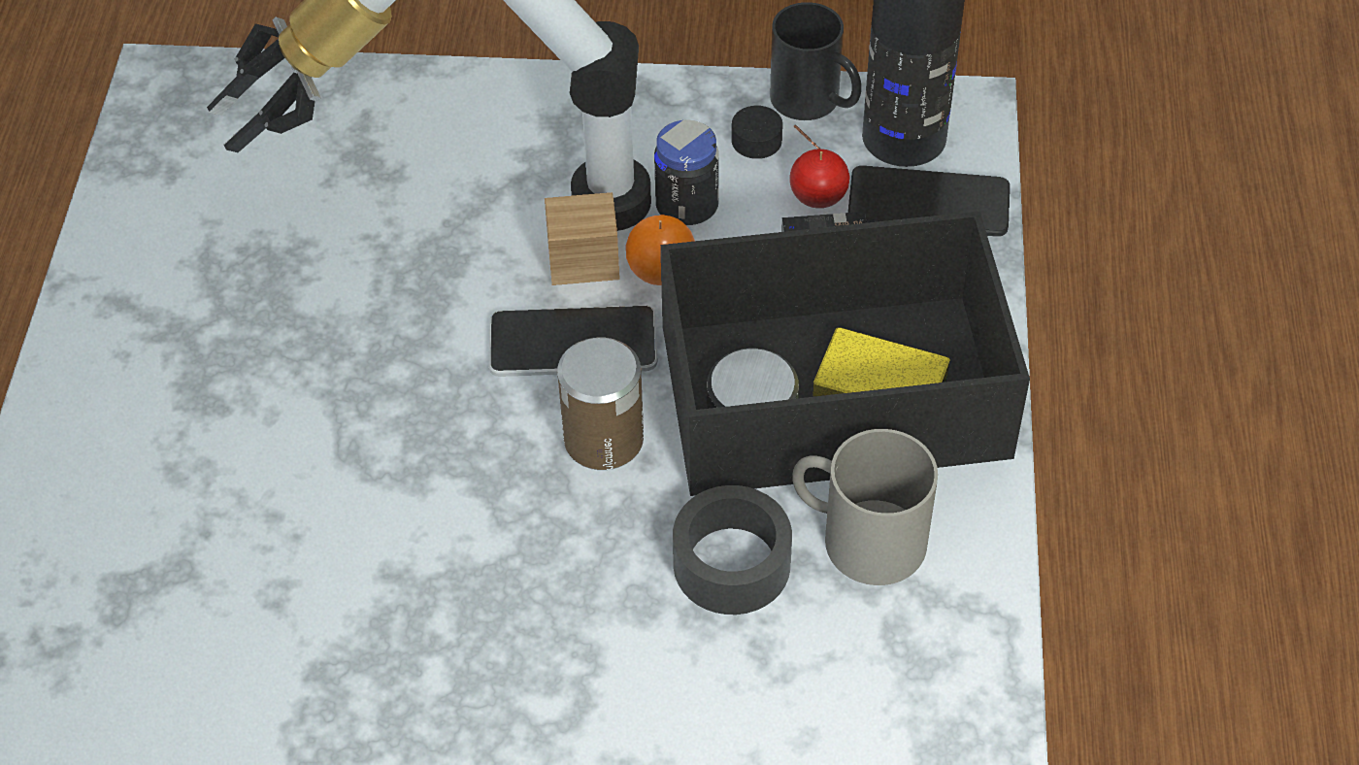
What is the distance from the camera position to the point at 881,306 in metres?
2.005

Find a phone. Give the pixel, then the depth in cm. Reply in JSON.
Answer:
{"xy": [929, 195], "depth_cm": 208.8}

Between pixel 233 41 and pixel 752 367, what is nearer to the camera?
pixel 752 367

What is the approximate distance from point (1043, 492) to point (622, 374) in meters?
0.969

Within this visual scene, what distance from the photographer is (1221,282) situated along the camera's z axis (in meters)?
2.844

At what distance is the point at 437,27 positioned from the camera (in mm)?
3174

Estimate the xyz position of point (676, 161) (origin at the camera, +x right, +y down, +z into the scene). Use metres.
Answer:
(-0.003, -0.214, 2.004)

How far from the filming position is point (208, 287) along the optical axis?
203.4cm

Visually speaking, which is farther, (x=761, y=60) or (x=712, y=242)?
(x=761, y=60)

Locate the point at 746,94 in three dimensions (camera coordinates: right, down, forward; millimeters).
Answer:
(72, -305, 2191)

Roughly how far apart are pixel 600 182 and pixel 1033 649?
0.632 metres

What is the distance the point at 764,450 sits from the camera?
1835 mm

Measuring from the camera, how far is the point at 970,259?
1957 millimetres

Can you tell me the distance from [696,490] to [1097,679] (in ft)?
2.653

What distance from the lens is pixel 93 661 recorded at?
1.777 m

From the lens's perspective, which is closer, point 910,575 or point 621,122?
point 910,575

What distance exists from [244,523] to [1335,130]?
1846 mm

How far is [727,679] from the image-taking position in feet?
5.773
